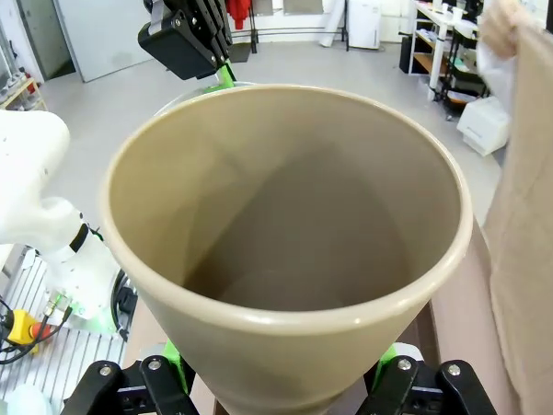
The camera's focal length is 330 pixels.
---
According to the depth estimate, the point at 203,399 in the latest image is 37 centimeters from the camera.
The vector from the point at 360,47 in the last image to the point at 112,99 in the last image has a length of 266 centimeters.
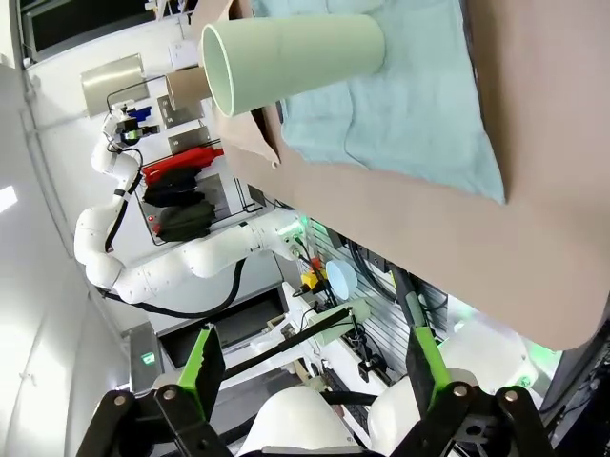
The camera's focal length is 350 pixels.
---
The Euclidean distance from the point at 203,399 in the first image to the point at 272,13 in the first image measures 379 centimeters.
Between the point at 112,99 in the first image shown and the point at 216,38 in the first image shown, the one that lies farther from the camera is the point at 112,99 in the first image shown.
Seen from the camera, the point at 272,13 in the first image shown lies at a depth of 329 centimeters.
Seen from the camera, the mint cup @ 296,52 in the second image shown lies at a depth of 25 centimeters.
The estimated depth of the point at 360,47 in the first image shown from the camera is 330 centimeters.
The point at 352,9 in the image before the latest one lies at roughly 296 centimeters from the camera.
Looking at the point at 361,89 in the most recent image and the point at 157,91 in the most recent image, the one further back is the point at 157,91 in the most recent image.
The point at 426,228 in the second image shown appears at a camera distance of 36 centimeters.
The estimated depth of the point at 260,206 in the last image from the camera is 454 centimeters.
